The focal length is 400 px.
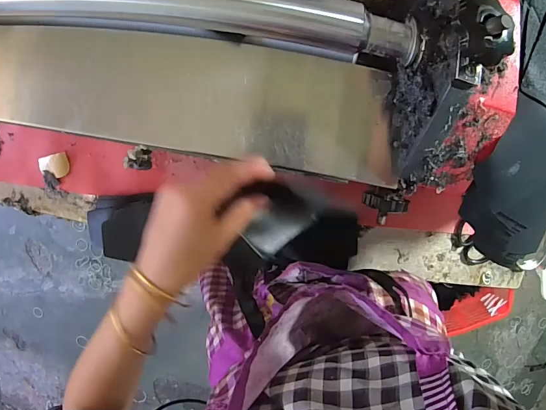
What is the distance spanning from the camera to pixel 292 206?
0.341m

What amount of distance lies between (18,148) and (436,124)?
557 mm

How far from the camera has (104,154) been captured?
0.517 metres

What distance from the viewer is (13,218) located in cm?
123.8

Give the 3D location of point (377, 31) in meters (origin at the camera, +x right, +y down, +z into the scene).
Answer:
(0.087, -0.134, 0.289)

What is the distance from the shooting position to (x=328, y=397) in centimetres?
23.4

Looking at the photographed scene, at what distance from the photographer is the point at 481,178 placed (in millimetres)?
318

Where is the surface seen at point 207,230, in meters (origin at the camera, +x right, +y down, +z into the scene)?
(-0.049, 0.019, 0.295)

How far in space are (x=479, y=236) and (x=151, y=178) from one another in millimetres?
414

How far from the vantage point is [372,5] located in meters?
0.348

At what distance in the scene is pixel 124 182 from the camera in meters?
0.527

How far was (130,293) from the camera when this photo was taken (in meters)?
0.296

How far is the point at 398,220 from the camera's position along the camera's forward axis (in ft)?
1.809

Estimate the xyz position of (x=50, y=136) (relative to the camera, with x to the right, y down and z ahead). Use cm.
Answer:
(-32.2, -9.7, 51.2)
